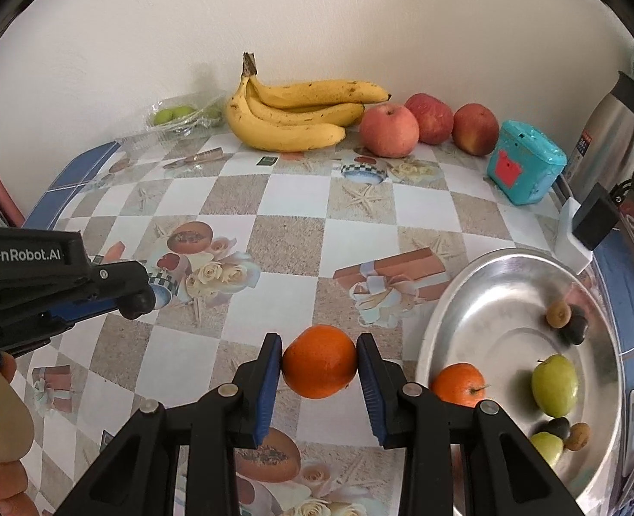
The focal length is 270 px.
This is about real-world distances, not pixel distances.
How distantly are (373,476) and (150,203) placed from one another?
0.350 meters

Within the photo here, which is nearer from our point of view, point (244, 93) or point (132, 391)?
point (132, 391)

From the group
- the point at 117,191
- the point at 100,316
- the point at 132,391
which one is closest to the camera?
the point at 132,391

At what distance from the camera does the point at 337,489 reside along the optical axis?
0.383 ft

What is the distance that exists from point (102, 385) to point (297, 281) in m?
0.201

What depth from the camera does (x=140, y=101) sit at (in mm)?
379

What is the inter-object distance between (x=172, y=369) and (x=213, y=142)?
0.324 meters

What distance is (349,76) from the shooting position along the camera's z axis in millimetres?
343

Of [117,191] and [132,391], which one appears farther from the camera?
[117,191]

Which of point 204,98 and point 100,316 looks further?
point 204,98

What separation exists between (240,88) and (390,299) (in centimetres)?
33.2

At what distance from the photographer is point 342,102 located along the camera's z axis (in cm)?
31.7

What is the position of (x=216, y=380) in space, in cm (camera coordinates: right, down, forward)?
(-7.1, 8.5, 16.2)

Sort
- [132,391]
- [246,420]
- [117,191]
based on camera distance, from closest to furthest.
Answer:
[246,420], [132,391], [117,191]

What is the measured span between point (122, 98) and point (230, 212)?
1.491ft

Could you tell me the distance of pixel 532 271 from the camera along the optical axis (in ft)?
0.582

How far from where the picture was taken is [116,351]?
0.171 metres

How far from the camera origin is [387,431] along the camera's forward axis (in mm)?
61

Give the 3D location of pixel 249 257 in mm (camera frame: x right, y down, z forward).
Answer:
(-58, -1, 223)

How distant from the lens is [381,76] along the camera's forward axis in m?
0.333

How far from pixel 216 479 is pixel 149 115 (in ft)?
1.815

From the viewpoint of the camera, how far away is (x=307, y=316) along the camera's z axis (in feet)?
0.621

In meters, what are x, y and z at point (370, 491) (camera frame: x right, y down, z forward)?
(0.034, 0.145, 0.114)
